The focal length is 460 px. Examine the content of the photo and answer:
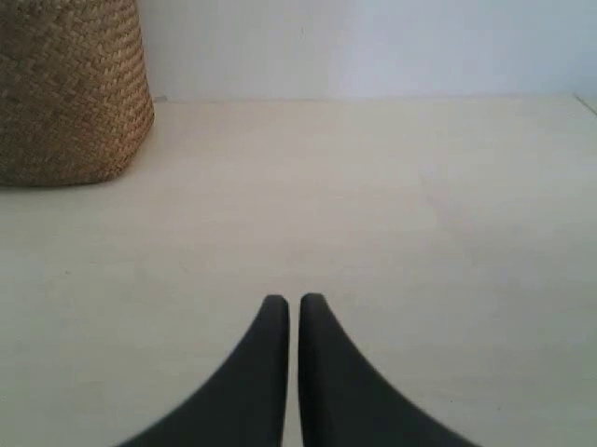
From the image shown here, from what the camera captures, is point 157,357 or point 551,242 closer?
point 157,357

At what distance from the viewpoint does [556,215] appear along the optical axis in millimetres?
431

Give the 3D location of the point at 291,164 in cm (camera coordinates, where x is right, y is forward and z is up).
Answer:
(-0.6, 52.3, 4.6)

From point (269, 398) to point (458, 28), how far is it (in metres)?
0.622

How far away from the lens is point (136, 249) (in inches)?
16.16

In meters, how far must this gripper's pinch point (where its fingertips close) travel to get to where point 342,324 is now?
0.223

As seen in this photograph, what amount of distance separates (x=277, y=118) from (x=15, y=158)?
0.309m

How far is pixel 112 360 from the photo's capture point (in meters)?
0.315

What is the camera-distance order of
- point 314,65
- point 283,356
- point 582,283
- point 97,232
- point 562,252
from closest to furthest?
1. point 283,356
2. point 582,283
3. point 562,252
4. point 97,232
5. point 314,65

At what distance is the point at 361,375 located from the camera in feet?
0.260

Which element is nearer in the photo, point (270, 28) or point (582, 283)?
point (582, 283)

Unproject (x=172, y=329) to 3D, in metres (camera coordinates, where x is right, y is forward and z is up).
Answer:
(-0.091, 0.335, -0.091)

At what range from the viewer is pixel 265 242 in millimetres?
412

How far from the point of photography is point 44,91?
42.3 centimetres

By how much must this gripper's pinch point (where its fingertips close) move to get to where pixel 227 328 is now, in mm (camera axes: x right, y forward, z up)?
(-50, 215, -58)

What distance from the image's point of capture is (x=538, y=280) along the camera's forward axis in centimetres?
36.4

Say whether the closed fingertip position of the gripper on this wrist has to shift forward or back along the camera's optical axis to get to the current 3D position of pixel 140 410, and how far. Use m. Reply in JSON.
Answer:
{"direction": "forward", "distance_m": 0.165}

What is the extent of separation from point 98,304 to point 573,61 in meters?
0.640

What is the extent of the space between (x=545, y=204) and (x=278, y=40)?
38.2cm

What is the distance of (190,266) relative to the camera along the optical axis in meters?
0.389

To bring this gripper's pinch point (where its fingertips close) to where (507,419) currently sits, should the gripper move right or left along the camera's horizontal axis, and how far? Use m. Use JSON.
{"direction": "right", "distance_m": 0.125}

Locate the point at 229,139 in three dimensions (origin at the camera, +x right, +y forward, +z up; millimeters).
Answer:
(-84, 579, 83)

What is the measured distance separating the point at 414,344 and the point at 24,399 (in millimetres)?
256

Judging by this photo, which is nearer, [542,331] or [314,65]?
[542,331]

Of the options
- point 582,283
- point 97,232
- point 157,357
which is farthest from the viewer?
point 97,232

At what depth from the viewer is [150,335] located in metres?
0.331

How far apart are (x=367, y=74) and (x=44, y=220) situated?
43.7 centimetres
